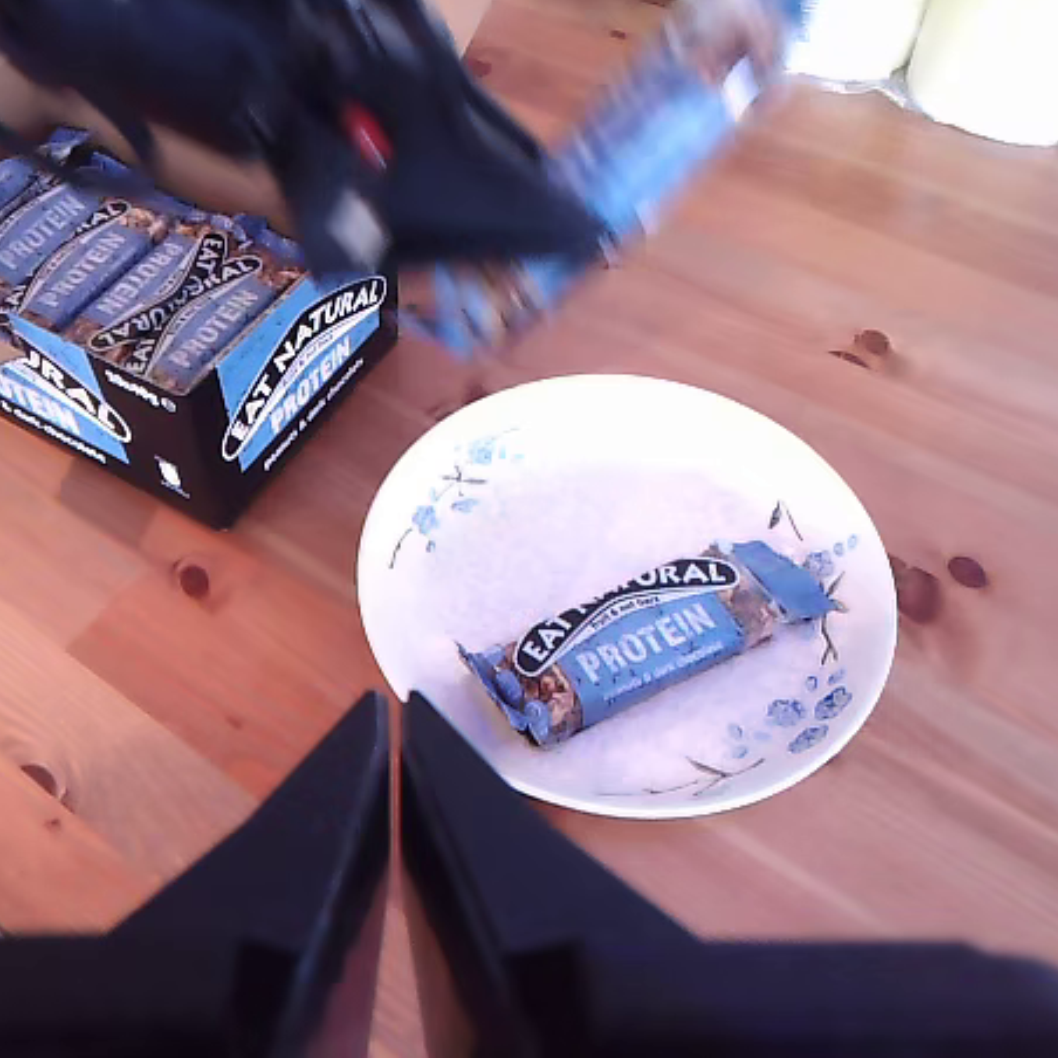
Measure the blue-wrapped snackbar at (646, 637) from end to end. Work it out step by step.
Real size ~ 13.1 cm
Endpoints: (496, 701), (804, 571)
Size in the image = sqrt((804 - 496)**2 + (701 - 571)**2) = 334 px
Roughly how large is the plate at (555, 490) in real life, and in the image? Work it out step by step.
Real size ~ 19.1 cm
Endpoints: (359, 595), (892, 595)
Size in the image = 892 - 359 = 533 px
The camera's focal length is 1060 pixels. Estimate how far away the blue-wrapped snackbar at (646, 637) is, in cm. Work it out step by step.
Depth = focal length * real size / size in the image = 1060 * 13.1 / 334 = 41.6 cm
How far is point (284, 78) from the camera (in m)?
0.234
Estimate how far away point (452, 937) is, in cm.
9.0
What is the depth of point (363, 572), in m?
0.401
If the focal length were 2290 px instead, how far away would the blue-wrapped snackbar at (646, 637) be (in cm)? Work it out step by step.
Depth = focal length * real size / size in the image = 2290 * 13.1 / 334 = 89.8 cm
